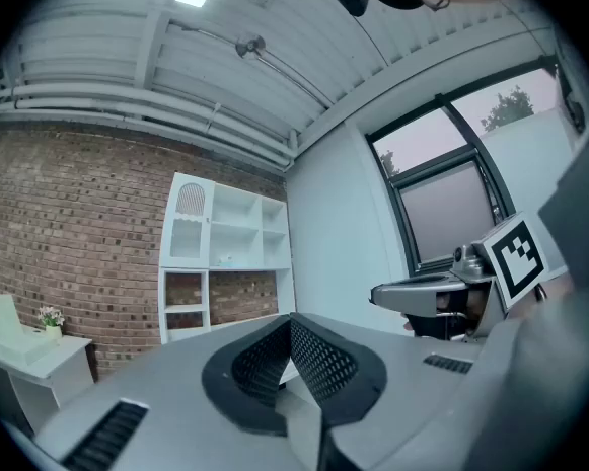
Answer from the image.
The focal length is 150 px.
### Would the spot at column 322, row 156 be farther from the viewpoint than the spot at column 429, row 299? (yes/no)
Yes

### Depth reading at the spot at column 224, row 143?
Approximately 1.4 m

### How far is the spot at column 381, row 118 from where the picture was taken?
Approximately 1.3 m

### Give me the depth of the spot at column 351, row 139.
Approximately 1.4 m

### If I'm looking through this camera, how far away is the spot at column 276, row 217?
Approximately 1.5 m

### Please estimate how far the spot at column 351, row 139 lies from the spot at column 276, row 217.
Approximately 1.1 m

